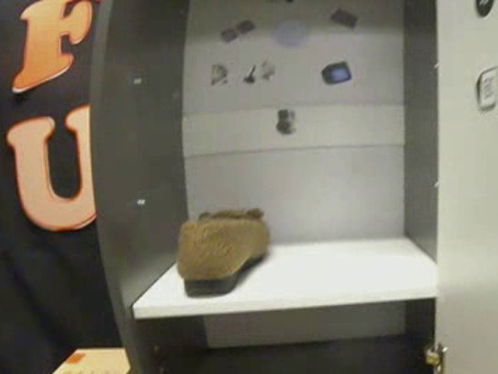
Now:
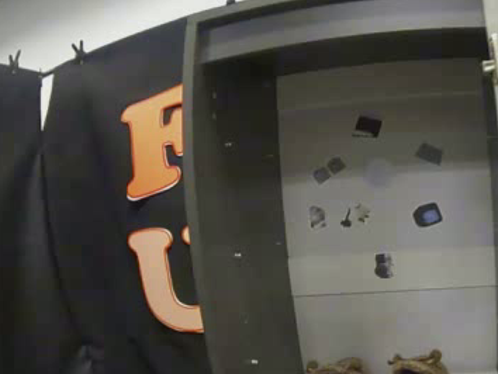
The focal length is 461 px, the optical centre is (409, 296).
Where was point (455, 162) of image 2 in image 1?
[369, 26]
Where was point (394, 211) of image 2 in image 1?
[302, 69]
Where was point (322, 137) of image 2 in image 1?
[235, 1]
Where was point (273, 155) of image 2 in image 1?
[181, 18]
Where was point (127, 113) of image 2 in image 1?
[27, 11]
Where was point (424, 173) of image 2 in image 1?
[336, 35]
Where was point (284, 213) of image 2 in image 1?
[184, 72]
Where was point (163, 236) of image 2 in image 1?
[45, 126]
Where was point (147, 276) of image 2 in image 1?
[23, 172]
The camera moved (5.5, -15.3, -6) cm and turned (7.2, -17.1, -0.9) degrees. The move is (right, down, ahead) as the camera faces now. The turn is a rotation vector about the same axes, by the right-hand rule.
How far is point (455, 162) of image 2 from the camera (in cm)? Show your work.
Same point in image 1: (369, 26)
Lens distortion: too large to triangulate
Depth by eye ≈ 69.7 cm
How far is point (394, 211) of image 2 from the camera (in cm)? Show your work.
Same point in image 1: (302, 69)
Lens distortion: too large to triangulate
Depth by eye ≈ 72.3 cm
